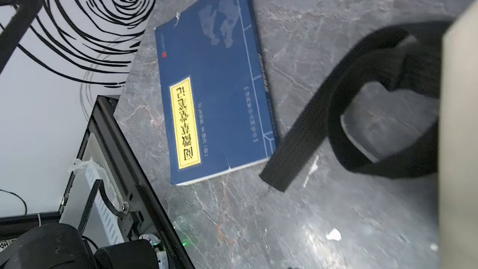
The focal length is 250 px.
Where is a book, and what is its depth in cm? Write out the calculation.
Location: (215, 97)
Edge pixels: (195, 2), (226, 172)
Size in the image = sqrt((226 - 195)**2 + (172 - 2)**2) = 173 px
Real size ~ 18.5 cm
Distance from the camera = focal length * real size / size in the image = 250 * 18.5 / 173 = 26.7 cm
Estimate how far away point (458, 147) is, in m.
0.113
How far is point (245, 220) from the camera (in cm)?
23.2
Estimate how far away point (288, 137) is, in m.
0.196
